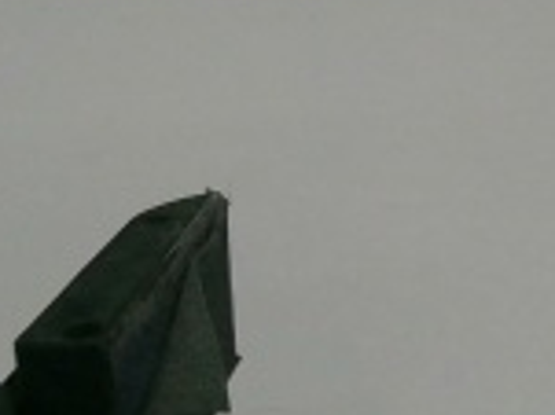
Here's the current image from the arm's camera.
Prompt: Kindly provide the distance between the point at (490, 119) and the point at (218, 284). In mm, please. Answer in JSON.
Response: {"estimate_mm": 242}

Prompt: Using depth, how far is the point at (310, 16) from the point at (332, 262)? In mm, please. Answer in JSON.
Response: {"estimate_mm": 166}

Prompt: How much distance lies between the point at (406, 86) and the point at (86, 358), point to point? In mm, please. Answer in JSON.
Response: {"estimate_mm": 278}

Prompt: Please report the distance between the lens and the point at (406, 86). In mm, please. Answer in JSON.
Response: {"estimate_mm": 332}

